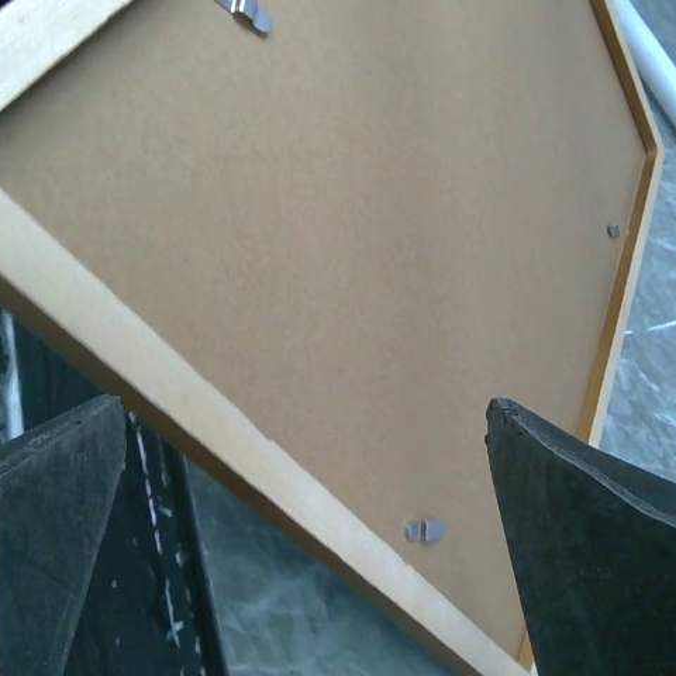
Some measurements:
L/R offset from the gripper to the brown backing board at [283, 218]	9 mm to the left.
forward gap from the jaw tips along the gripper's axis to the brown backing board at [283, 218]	77 mm.
